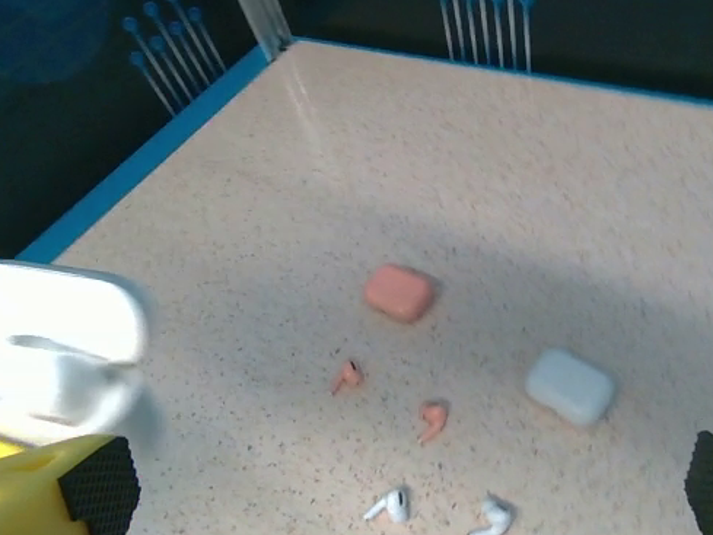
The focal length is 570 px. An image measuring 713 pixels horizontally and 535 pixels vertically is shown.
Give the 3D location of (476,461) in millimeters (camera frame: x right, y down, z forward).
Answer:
(86, 139, 407)

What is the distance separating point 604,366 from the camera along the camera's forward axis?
0.420 meters

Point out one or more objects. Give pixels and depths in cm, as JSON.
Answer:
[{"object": "loose white earbud", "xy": [388, 505], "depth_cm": 39.5}]

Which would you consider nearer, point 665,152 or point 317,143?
point 665,152

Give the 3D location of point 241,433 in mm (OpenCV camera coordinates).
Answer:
(-93, 135, 478)

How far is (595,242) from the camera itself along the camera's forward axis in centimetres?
49.0

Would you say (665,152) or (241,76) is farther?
(241,76)

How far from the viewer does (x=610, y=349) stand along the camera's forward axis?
42.7cm

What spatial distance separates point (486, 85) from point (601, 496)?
480mm

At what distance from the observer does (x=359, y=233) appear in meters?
0.579

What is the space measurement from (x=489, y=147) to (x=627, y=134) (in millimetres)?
141

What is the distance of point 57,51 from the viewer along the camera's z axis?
0.700m

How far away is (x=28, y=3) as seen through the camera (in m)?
0.660

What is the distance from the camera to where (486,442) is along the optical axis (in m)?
0.413

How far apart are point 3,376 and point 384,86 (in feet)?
2.136

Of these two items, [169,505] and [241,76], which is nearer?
[169,505]

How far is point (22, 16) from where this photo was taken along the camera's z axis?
0.660 metres

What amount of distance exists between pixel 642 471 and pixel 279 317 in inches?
12.87
